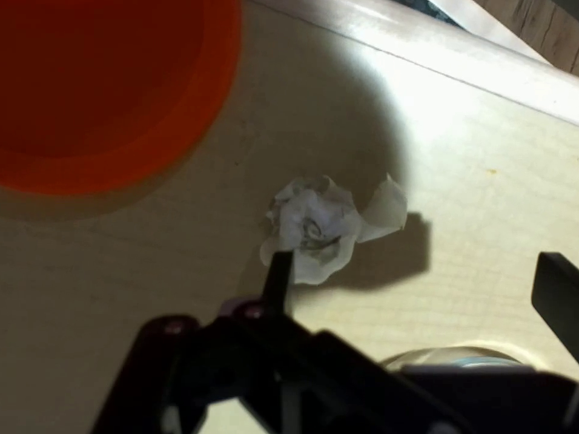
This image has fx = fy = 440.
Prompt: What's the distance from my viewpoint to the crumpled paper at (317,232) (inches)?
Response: 7.5 in

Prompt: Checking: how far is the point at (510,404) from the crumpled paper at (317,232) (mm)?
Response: 117 mm

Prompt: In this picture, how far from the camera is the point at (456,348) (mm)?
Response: 249 mm

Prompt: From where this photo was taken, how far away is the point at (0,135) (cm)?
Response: 20.4 cm

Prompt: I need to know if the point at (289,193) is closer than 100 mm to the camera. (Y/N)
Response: N

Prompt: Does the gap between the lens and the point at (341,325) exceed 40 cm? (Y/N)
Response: N

